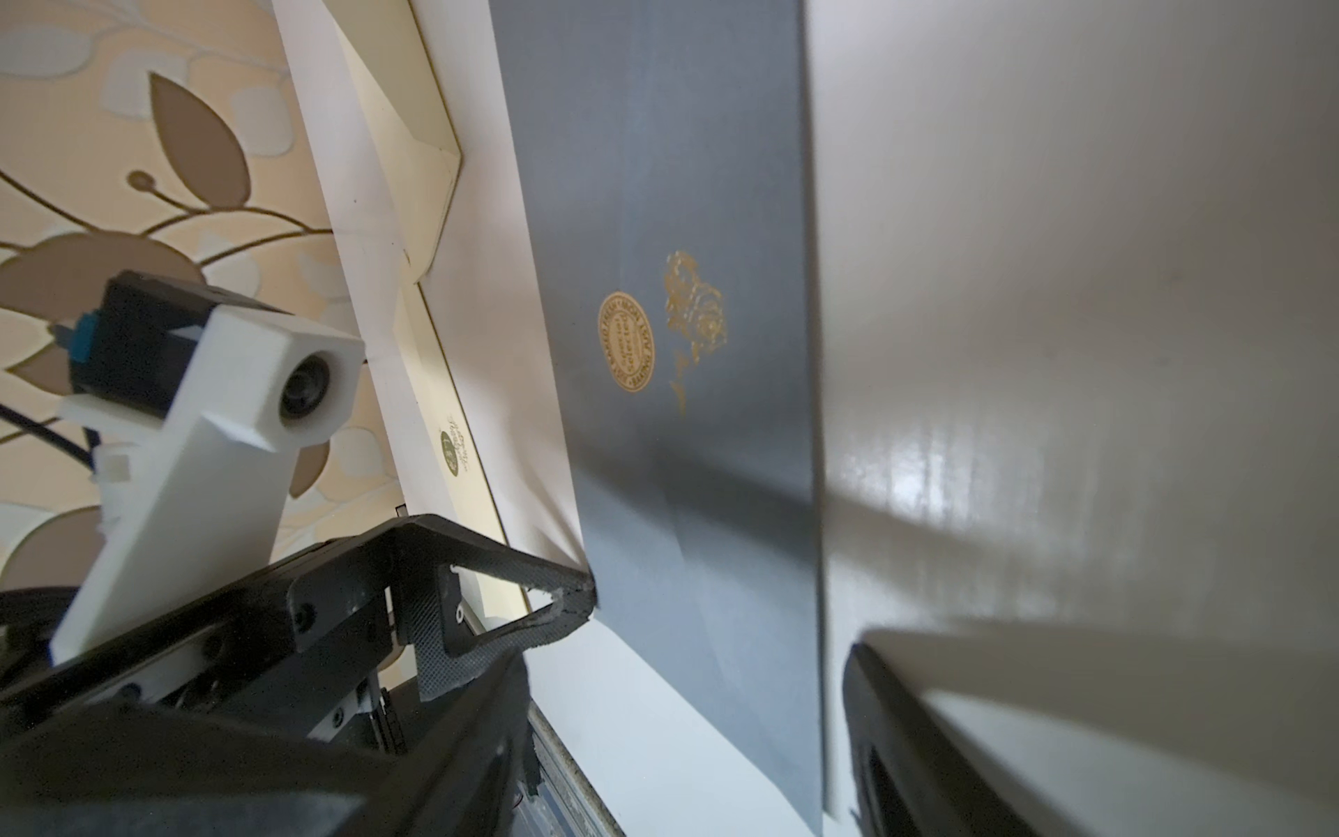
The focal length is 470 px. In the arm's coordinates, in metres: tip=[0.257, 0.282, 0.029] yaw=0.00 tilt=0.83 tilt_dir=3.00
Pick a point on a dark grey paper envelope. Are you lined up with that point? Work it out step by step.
Dark grey paper envelope: at (653, 91)
Spot straight below the gripper: (769, 605)
Error right in the picture ≈ -0.038 m
Error up in the picture ≈ 0.105 m
Picture right, in the arm's axes = (cos(yaw), sin(yaw)) = (cos(0.00), sin(0.00)) = (1.000, 0.000)
Picture up, in the arm's axes = (-sin(yaw), cos(yaw)) = (0.000, 1.000)
Move = error right × picture right + error up × picture up = -0.038 × (1.000, 0.000) + 0.105 × (0.000, 1.000) = (-0.038, 0.105) m
New position = tip + move = (0.257, 0.282) + (-0.038, 0.105) = (0.219, 0.387) m
Length of the move = √((-0.038)² + 0.105²) = 0.112 m
Lined up (within 0.02 m)? 0.112 ≥ 0.02, so no
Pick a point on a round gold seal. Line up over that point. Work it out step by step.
Round gold seal: at (625, 326)
Spot straight below the gripper: (769, 605)
Error right in the picture ≈ -0.054 m
Error up in the picture ≈ 0.055 m
Picture right, in the arm's axes = (cos(yaw), sin(yaw)) = (cos(0.00), sin(0.00)) = (1.000, 0.000)
Picture up, in the arm's axes = (-sin(yaw), cos(yaw)) = (0.000, 1.000)
Move = error right × picture right + error up × picture up = -0.054 × (1.000, 0.000) + 0.055 × (0.000, 1.000) = (-0.054, 0.055) m
New position = tip + move = (0.257, 0.282) + (-0.054, 0.055) = (0.203, 0.337) m
Length of the move = √((-0.054)² + 0.055²) = 0.077 m
Lined up already (within 0.02 m)? 0.077 ≥ 0.02, so no
